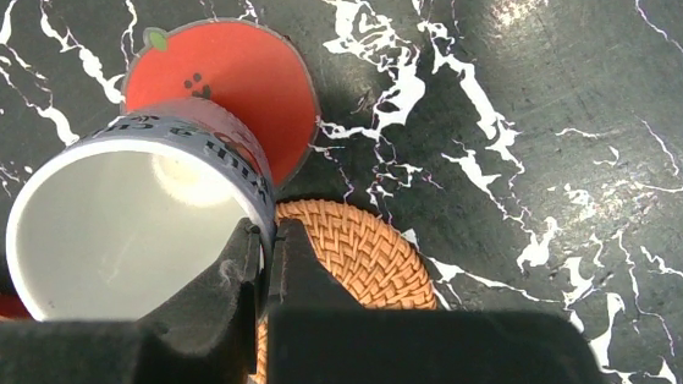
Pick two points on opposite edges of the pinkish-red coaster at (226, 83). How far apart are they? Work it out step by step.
Real span ~ 7.6 cm
Opposite edges: (155, 47), (315, 129)
Span in pixels = sqrt((315 - 155)**2 + (129 - 47)**2) = 180 px
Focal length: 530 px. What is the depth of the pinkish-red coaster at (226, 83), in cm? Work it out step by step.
Distance = focal length * real span / span in pixels = 530 * 7.6 / 180 = 22.4 cm
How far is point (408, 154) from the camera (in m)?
0.206
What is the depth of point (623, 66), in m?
0.180
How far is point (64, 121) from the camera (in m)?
0.244
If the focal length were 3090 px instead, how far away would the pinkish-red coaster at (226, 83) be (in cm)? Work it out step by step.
Distance = focal length * real span / span in pixels = 3090 * 7.6 / 180 = 130.5 cm
